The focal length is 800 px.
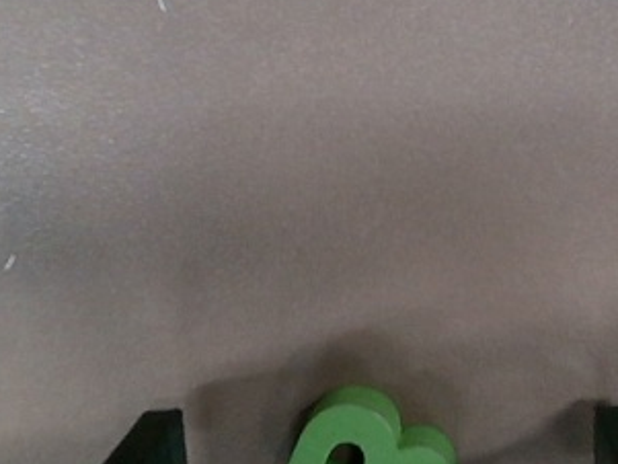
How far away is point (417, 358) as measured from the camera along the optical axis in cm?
15.5

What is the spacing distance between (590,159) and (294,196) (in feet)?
0.181

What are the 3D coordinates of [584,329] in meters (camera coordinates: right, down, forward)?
(0.052, 0.019, 0.147)

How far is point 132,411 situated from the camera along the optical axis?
0.553ft

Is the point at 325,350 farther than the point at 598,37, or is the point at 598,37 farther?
the point at 325,350

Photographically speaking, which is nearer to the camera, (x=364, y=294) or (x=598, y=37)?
(x=598, y=37)

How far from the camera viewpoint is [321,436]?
154mm

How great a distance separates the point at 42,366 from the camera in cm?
17.0

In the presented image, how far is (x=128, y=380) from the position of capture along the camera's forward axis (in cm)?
16.7

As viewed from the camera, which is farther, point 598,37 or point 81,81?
point 81,81

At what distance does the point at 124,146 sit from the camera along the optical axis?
0.156 m

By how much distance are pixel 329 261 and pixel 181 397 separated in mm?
41

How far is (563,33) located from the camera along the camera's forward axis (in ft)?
0.442

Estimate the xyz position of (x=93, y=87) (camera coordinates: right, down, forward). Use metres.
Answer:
(-0.040, -0.027, 0.154)

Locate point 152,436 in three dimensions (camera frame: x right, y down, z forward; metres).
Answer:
(-0.026, 0.035, 0.149)

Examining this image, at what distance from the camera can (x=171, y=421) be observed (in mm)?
155

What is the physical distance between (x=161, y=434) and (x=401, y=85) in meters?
0.075

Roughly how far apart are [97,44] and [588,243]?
9.8cm

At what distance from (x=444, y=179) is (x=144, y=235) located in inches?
2.29

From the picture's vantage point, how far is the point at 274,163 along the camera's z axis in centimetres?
15.1
